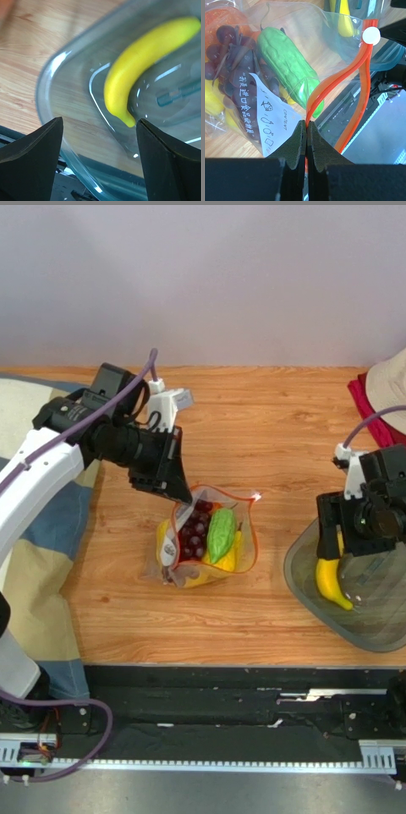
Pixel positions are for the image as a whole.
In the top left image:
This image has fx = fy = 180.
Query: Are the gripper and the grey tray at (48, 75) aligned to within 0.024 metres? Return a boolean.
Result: false
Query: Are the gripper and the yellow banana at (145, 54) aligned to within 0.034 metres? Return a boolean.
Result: false
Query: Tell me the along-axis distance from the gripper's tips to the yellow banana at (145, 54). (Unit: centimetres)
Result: 8.8
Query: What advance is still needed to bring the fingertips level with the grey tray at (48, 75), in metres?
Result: 0.064
